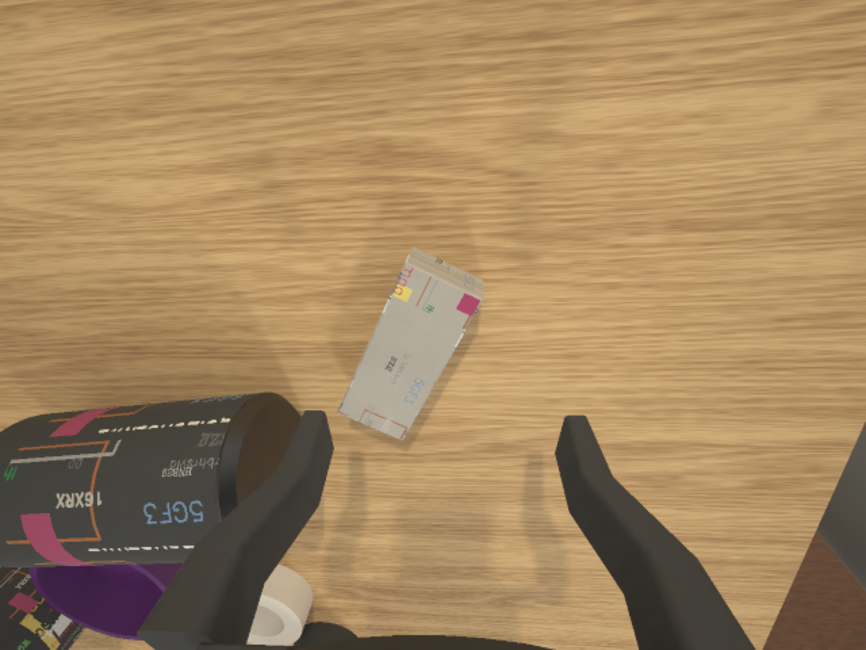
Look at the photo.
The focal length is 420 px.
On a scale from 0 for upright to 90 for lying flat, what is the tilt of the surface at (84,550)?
85 degrees.
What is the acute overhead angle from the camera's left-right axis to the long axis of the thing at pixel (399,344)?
65 degrees.
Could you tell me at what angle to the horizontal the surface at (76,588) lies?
90 degrees.
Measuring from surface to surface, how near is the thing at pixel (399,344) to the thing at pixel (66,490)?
0.027m.
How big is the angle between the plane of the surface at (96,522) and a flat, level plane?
18 degrees.
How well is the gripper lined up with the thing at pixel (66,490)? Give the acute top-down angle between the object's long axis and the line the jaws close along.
10 degrees.
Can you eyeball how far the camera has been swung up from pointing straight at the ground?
26 degrees.
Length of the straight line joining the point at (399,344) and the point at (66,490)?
0.135m.
